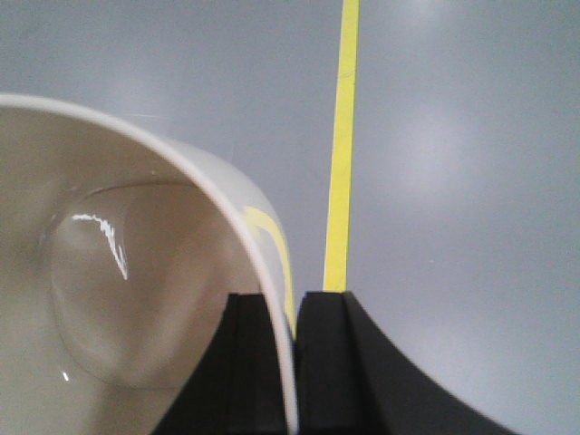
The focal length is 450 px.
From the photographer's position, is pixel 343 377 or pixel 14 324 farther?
pixel 14 324

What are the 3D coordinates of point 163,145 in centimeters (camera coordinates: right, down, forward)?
(-3.0, -1.4, 10.6)

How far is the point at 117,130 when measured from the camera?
120 millimetres

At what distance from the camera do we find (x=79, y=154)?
14.6 cm

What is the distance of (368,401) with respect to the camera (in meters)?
0.073

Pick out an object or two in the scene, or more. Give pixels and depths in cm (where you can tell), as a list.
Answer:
- grey floor (453,180)
- cream-white glossy plastic bin (136,271): 18.5 cm

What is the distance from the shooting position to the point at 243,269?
0.589 feet

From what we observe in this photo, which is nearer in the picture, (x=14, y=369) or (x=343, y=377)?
(x=343, y=377)

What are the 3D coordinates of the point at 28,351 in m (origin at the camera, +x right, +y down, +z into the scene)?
(-0.098, 0.056, 0.169)

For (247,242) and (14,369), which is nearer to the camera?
(247,242)

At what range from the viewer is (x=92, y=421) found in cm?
16.6

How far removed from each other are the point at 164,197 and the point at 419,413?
5.50 inches

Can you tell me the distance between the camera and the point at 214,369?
3.28 inches

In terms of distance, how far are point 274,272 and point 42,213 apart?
0.110 m

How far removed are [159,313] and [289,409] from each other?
0.390 ft

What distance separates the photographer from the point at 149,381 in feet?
0.587

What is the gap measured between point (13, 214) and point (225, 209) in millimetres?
101

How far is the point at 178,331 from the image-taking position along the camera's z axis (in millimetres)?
182
